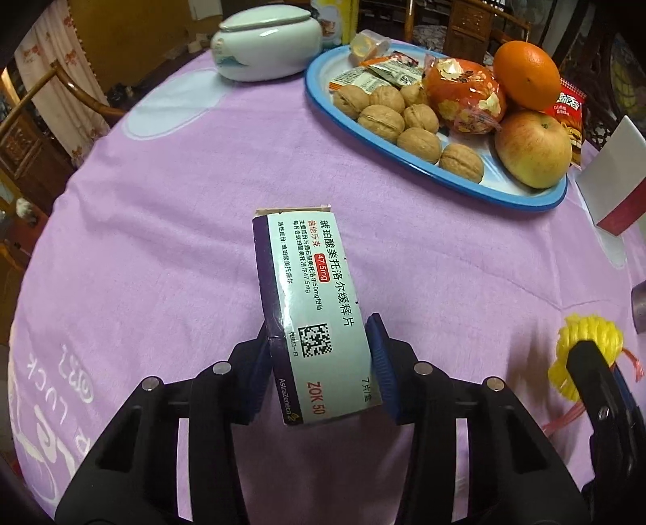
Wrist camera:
estimated width of the medicine box located at <311, 307>: 4.1 cm
front-most of the medicine box located at <311, 307>, the purple tablecloth located at <161, 242>: The medicine box
